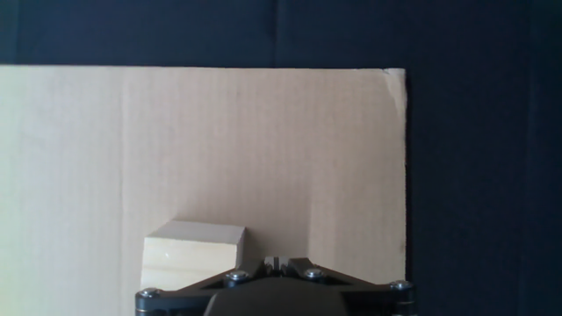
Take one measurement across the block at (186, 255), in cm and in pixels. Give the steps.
Real size: about 6.0 cm
Edge pixels: (143, 253), (236, 259)
Size in pixels = sqrt((236 - 143)^2 + (259 - 253)^2) = 93 px
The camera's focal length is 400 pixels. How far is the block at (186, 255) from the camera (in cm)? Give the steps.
Distance from the camera = focal length * real size / size in pixels = 400 * 6.0 / 93 = 25.8 cm
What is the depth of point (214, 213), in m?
0.318
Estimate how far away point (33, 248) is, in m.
0.317
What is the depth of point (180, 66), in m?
0.322
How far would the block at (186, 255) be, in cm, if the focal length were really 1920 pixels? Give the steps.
Distance from the camera = focal length * real size / size in pixels = 1920 * 6.0 / 93 = 123.9 cm
